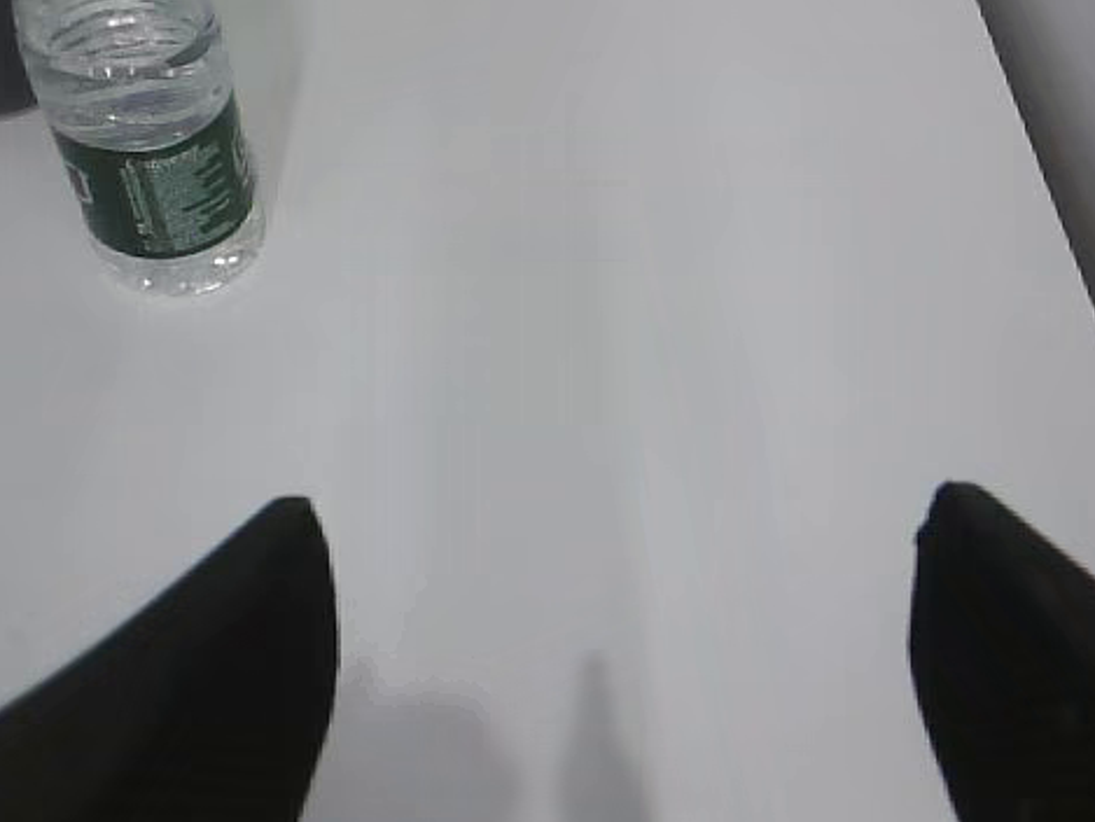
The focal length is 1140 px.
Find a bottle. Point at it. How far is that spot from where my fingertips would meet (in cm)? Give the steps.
Where the fingertips would meet: pixel (633, 585), depth ~ 12.1 cm
Bottle: pixel (117, 26), depth ~ 33.6 cm
Forward = object depth - fingertip depth = 33.6 - 12.1 = 21.5 cm
Right of the fingertips ~ -15.2 cm
Down from the fingertips ~ -11.8 cm
Total distance = sqrt(forward**2 + right**2 + down**2) = sqrt(21.5**2 + (-15.2)**2 + (-11.8)**2) = 28.9 cm
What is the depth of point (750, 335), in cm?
43.9
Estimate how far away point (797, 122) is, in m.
0.517
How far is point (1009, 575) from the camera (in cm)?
9.8
